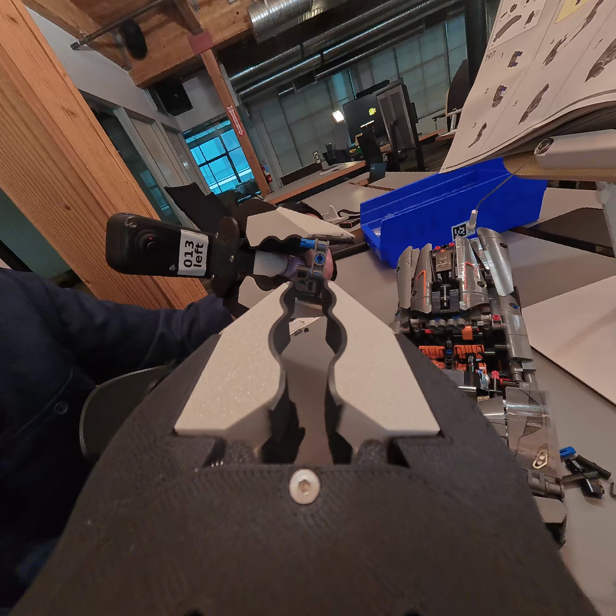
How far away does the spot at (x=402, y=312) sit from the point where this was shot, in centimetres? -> 30.8 centimetres
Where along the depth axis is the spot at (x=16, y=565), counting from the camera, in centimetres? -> 21.3 centimetres
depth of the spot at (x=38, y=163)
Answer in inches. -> 19.5 inches
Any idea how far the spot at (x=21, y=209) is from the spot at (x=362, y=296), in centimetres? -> 71.4 centimetres
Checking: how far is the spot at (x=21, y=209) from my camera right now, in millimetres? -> 532 millimetres
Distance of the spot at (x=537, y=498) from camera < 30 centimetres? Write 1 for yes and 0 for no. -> 1
